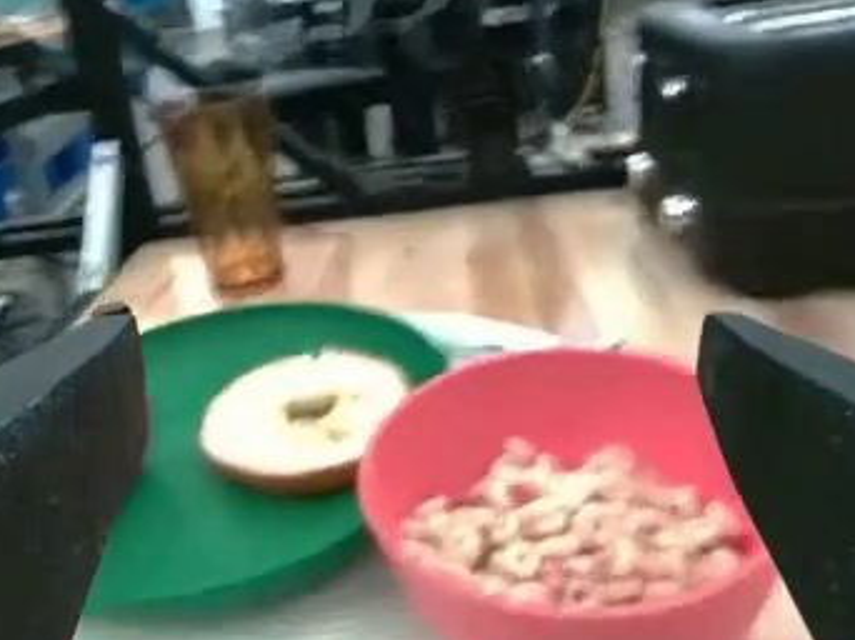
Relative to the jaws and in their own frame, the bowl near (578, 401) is 0.089 m right, 0.144 m down and 0.204 m forward.
